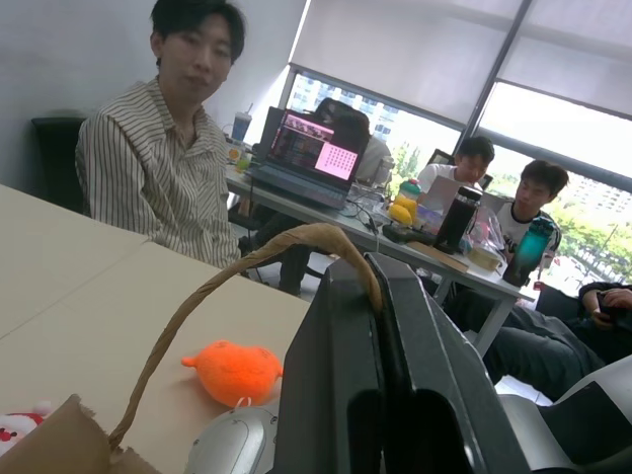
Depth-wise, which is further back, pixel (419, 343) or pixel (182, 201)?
pixel (182, 201)
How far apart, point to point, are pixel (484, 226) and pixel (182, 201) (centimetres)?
90
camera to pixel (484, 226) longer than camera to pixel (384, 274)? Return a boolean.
True
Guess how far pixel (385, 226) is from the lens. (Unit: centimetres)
118
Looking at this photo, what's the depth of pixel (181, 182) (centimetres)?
94
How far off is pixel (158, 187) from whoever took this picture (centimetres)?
85
